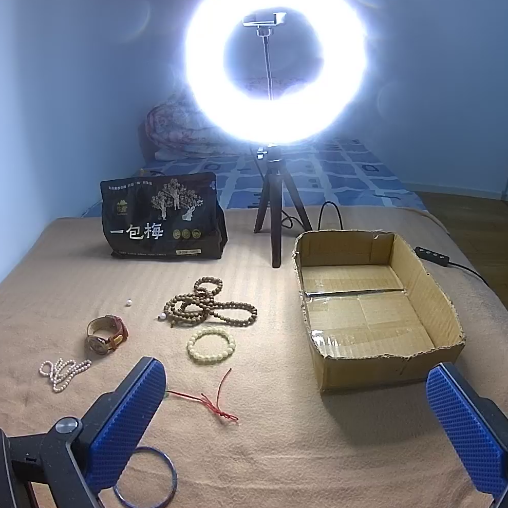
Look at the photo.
Should a centred tool travel towards or away from the left side of the frame to grab the cardboard box at pixel (380, 322)?
away from
Which thirds line could the black printed bag at pixel (166, 215) reach without crossing the centre of the frame: left or right?
left
Placing a thin print of this photo face down on a lightbox and looking down through the paper, which side would the cardboard box at pixel (380, 322) appear on: right or left?
left
